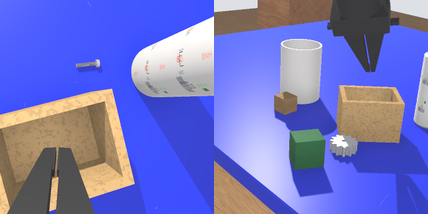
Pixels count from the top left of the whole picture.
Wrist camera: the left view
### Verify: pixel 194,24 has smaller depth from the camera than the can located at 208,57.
No.

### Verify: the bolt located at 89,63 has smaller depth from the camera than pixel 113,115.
No.

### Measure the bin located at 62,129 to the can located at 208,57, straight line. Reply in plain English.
The bin located at 62,129 and the can located at 208,57 sit about 148 mm from each other.

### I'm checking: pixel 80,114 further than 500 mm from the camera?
No.

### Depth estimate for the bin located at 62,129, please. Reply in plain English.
In this image, the depth of the bin located at 62,129 is roughly 256 mm.

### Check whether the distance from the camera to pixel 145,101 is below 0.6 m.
Yes.

